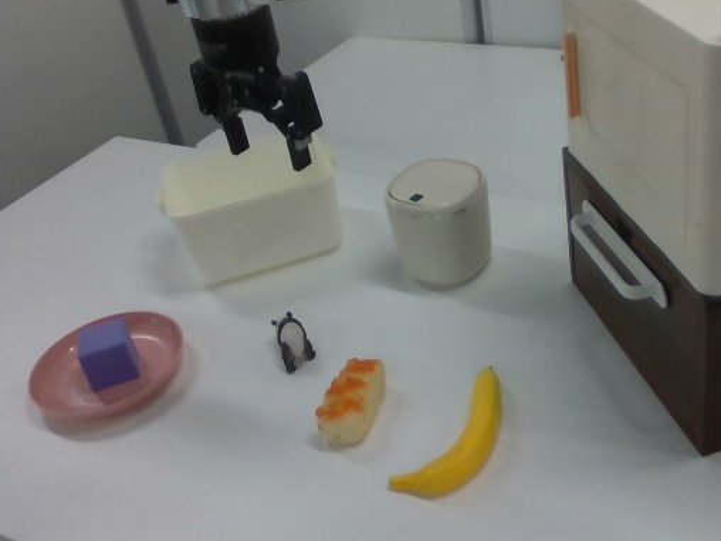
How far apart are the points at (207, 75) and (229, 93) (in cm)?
4.8
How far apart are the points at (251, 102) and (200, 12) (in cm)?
10.4
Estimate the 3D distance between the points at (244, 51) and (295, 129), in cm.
8.8
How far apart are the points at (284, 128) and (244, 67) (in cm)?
7.1
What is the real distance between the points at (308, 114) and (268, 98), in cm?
4.1
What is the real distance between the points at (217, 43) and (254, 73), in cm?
4.7
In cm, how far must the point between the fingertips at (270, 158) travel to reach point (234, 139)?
4.6
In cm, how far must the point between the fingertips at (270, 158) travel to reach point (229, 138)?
5.0
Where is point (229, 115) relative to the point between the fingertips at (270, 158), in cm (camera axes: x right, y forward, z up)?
-4.3, -0.2, 4.5
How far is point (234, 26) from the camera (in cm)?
79.5
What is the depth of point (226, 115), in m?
0.895
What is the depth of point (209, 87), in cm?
89.7
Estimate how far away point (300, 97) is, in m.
0.838
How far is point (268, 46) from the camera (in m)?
0.824
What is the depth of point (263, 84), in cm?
83.6
